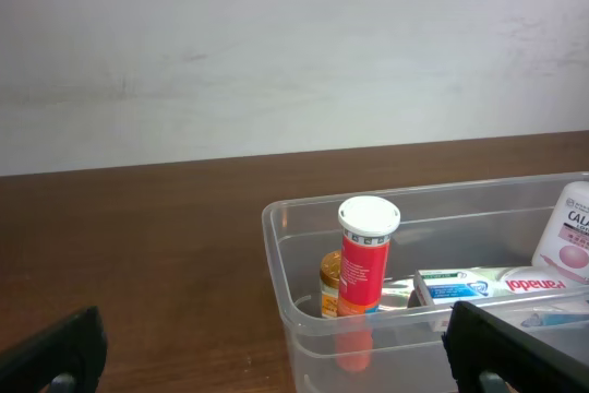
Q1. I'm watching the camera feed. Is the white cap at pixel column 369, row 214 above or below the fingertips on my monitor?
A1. In the picture, the white cap at pixel column 369, row 214 is above the fingertips.

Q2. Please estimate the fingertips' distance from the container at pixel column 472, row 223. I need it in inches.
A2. Something like 11.9in.

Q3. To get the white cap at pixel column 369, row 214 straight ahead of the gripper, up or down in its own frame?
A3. It's down.

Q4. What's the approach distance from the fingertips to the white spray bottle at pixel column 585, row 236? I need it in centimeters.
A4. I'd say 18.8cm.

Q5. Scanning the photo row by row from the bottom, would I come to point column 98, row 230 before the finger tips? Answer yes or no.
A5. No.

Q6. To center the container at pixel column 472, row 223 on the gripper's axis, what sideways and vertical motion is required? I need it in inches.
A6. Shift 7.2in right and 3.8in down.

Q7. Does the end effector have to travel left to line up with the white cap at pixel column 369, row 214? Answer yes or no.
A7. No.

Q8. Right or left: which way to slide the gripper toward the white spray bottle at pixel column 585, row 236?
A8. right

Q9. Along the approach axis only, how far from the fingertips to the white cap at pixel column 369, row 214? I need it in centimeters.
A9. 10.7cm forward.

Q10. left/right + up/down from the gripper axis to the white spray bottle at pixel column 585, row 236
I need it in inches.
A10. Go 10.5in right and 3.6in down.

